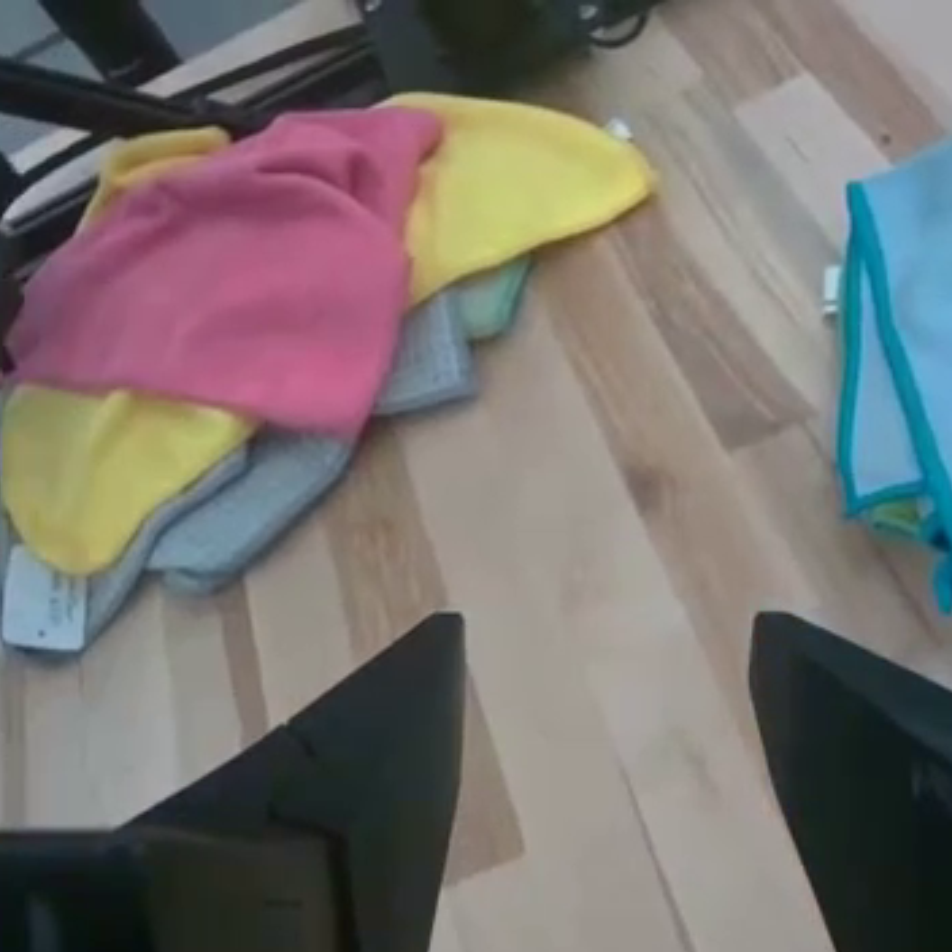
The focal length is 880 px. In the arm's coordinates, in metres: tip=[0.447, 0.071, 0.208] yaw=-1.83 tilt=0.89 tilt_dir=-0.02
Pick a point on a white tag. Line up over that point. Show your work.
White tag: at (44, 623)
Where the gripper would land: (734, 846)
Error right in the image ≈ -0.300 m
Error up in the image ≈ 0.101 m
Image right, in the arm's axes = (cos(yaw), sin(yaw)) = (cos(-1.83), sin(-1.83)) = (-0.256, -0.967)
Image up, in the arm's axes = (-sin(yaw), cos(yaw)) = (0.967, -0.256)
Move = error right × image right + error up × image up = -0.300 × (-0.256, -0.967) + 0.101 × (0.967, -0.256) = (0.174, 0.264) m
Goal = tip + move = (0.447, 0.071) + (0.174, 0.264) = (0.621, 0.335) m
Distance to move = √(0.174² + 0.264²) = 0.316 m
Lined up before moving (within 0.02 m)? 0.316 ≥ 0.02, so no
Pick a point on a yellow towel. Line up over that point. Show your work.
Yellow towel: at (531, 177)
Where the gripper would land: (734, 846)
Error right in the image ≈ -0.066 m
Error up in the image ≈ 0.317 m
Image right, in the arm's axes = (cos(yaw), sin(yaw)) = (cos(-1.83), sin(-1.83)) = (-0.256, -0.967)
Image up, in the arm's axes = (-sin(yaw), cos(yaw)) = (0.967, -0.256)
Move = error right × image right + error up × image up = -0.066 × (-0.256, -0.967) + 0.317 × (0.967, -0.256) = (0.323, -0.017) m
Goal = tip + move = (0.447, 0.071) + (0.323, -0.017) = (0.770, 0.054) m
Distance to move = √(0.323² + (-0.017)²) = 0.323 m
Lined up before moving (within 0.02 m)? 0.323 ≥ 0.02, so no
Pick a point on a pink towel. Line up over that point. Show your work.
Pink towel: at (217, 298)
Where the gripper would land: (734, 846)
Error right in the image ≈ -0.206 m
Error up in the image ≈ 0.236 m
Image right, in the arm's axes = (cos(yaw), sin(yaw)) = (cos(-1.83), sin(-1.83)) = (-0.256, -0.967)
Image up, in the arm's axes = (-sin(yaw), cos(yaw)) = (0.967, -0.256)
Move = error right × image right + error up × image up = -0.206 × (-0.256, -0.967) + 0.236 × (0.967, -0.256) = (0.281, 0.139) m
Goal = tip + move = (0.447, 0.071) + (0.281, 0.139) = (0.728, 0.210) m
Distance to move = √(0.281² + 0.139²) = 0.313 m
Lined up before moving (within 0.02 m)? 0.313 ≥ 0.02, so no
